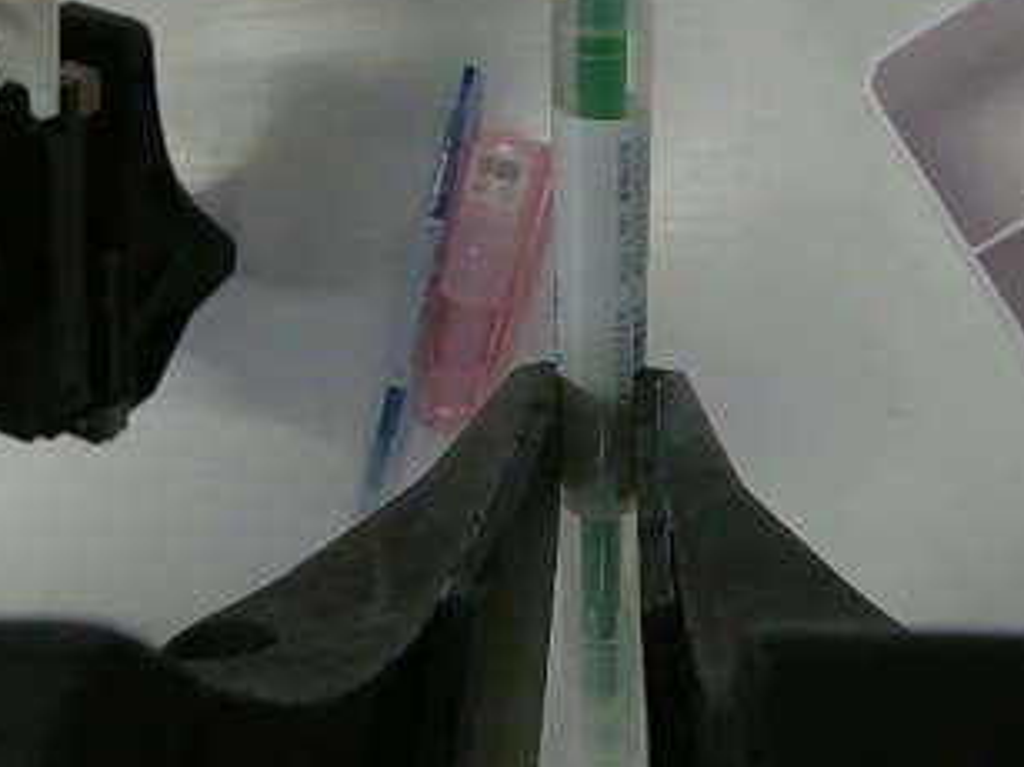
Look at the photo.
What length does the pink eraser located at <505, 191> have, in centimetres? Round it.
8 centimetres
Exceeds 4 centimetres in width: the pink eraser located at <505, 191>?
no
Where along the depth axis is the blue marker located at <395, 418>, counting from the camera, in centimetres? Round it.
37 centimetres
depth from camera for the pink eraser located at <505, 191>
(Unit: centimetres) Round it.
36 centimetres
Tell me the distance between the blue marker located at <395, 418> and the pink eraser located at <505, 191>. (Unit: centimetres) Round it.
7 centimetres
